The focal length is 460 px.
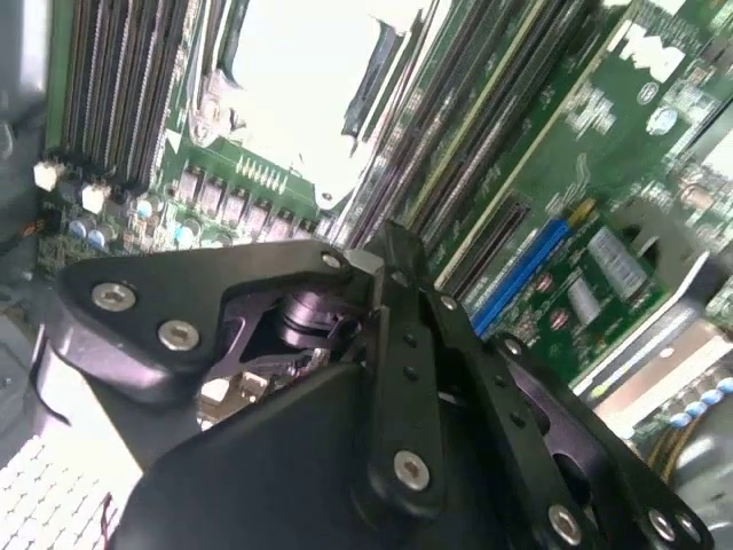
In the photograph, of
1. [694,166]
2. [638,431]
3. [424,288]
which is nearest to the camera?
[424,288]

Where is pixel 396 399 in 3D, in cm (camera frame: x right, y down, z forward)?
(0.5, 2.2, 7.7)

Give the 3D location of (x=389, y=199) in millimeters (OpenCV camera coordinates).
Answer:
(10, -29, 183)

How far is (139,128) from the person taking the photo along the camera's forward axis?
18.1cm

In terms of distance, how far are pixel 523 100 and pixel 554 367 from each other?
0.09 metres

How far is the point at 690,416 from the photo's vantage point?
21.2 centimetres

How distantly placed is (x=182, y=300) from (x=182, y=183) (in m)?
0.12

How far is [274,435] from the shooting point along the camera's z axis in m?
0.07

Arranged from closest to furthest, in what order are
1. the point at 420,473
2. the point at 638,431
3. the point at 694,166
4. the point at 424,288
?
the point at 420,473, the point at 424,288, the point at 694,166, the point at 638,431

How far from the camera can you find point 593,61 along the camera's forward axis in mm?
148

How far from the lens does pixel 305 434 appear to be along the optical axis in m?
0.07

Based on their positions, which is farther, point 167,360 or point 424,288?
point 424,288

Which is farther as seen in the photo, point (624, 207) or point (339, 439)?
point (624, 207)

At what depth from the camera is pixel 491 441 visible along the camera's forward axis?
8.1 centimetres

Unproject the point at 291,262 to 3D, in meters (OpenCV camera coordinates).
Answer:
(-0.017, -0.002, 0.106)

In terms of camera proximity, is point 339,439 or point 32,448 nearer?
point 339,439

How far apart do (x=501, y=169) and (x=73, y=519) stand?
0.20 metres

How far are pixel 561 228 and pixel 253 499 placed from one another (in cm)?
15.2

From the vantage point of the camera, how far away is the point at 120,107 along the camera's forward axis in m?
0.17

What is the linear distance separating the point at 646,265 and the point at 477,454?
0.08 m

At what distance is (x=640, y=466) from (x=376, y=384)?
62 millimetres

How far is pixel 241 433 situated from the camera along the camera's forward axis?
0.217ft

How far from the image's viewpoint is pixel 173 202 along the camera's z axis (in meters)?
0.20
